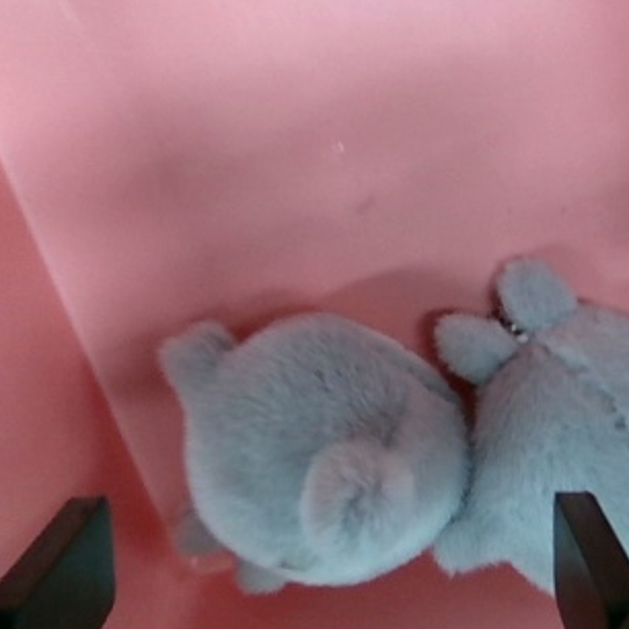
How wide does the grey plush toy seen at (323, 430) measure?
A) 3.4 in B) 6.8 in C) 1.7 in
A) 3.4 in
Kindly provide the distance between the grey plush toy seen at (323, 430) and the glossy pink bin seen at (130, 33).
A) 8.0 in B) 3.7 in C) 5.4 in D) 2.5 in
C) 5.4 in
